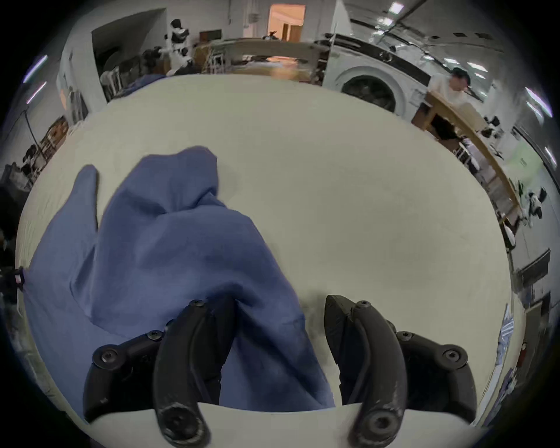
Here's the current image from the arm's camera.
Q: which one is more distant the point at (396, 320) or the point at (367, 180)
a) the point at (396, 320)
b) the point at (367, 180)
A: b) the point at (367, 180)
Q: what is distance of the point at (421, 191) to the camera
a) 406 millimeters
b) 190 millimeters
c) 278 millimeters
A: b) 190 millimeters
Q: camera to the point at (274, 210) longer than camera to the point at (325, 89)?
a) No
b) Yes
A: a) No
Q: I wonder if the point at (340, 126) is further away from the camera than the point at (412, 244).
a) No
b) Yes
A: b) Yes
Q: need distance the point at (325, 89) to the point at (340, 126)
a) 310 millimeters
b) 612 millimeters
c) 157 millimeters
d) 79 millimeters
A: a) 310 millimeters
